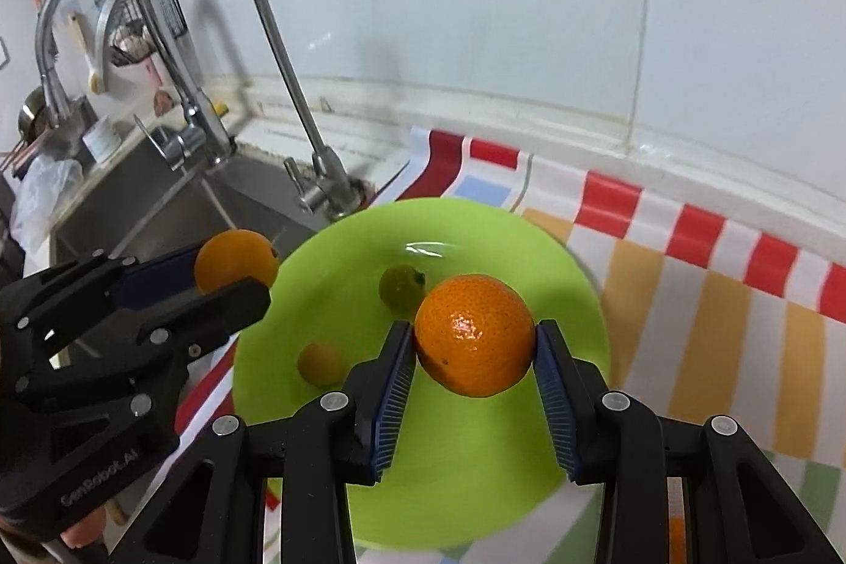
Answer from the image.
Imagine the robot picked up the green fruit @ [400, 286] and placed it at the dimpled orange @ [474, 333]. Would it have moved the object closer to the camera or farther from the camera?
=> closer
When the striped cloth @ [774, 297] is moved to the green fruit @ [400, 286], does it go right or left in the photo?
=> left
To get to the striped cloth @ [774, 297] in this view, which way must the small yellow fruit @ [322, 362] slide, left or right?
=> right
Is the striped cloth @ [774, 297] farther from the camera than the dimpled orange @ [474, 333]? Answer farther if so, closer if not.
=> farther
